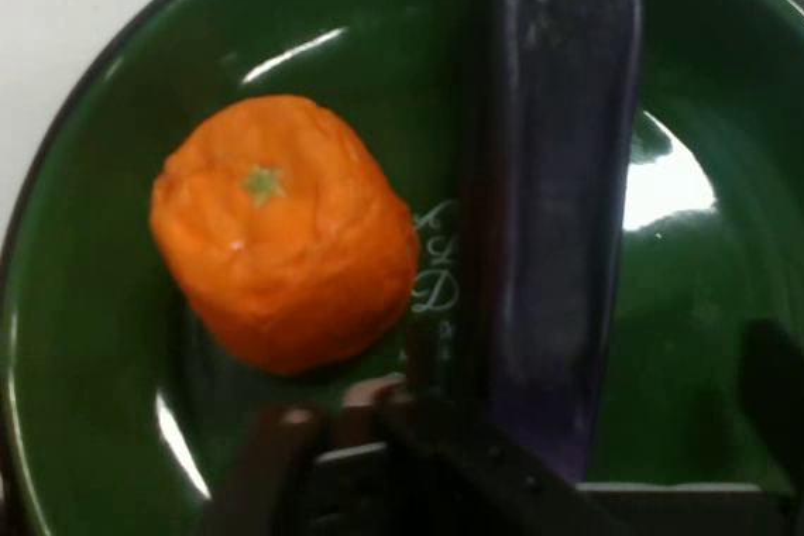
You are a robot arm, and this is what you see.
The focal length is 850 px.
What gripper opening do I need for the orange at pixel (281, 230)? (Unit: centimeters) ~5.2 cm
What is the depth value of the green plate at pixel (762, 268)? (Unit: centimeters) ~22.2 cm
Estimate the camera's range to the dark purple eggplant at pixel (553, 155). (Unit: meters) ~0.186 m
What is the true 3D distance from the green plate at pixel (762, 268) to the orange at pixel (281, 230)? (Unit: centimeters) ~12.4 cm
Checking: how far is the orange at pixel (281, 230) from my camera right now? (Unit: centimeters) ~18.2 cm
